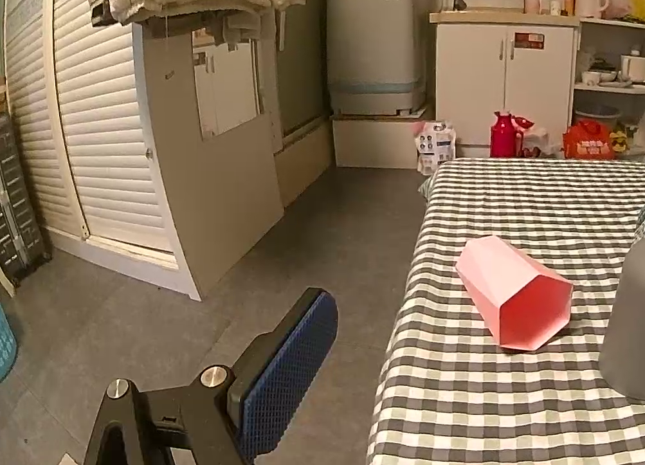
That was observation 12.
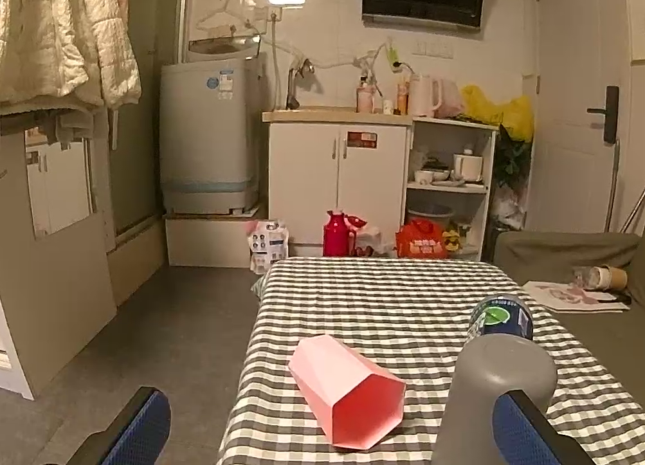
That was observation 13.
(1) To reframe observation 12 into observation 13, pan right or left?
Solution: right
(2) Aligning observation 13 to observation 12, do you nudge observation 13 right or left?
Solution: right
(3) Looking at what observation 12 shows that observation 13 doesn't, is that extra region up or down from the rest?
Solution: down
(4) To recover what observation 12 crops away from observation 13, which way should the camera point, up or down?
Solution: up
